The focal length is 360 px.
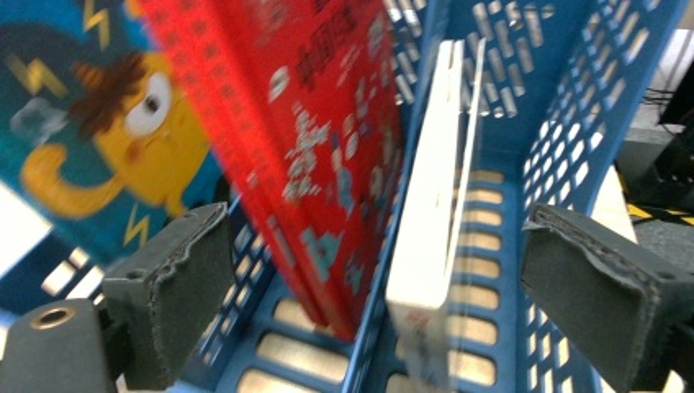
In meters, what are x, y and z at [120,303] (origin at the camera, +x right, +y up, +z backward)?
(-0.039, -0.019, -0.061)

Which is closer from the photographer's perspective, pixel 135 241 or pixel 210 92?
pixel 210 92

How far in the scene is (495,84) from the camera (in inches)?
10.61

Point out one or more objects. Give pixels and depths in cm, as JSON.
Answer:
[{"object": "red book", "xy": [328, 148], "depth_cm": 15.7}]

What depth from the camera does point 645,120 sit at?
132.7cm

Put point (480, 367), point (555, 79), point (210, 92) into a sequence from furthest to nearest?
point (555, 79) → point (480, 367) → point (210, 92)

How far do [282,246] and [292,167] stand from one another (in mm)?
49

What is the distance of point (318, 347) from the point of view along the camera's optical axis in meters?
0.22

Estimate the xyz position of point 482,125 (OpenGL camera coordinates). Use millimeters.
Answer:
(113, 59, -295)

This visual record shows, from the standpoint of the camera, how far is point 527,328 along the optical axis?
0.650ft

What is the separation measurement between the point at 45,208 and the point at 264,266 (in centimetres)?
12.1

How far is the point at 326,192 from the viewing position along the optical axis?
159 millimetres

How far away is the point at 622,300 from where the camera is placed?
0.06 m

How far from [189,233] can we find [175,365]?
0.03m

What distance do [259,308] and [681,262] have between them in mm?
1168

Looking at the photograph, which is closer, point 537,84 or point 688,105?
point 537,84

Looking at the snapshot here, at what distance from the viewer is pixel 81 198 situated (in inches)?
6.17

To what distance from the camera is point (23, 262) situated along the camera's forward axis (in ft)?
0.55
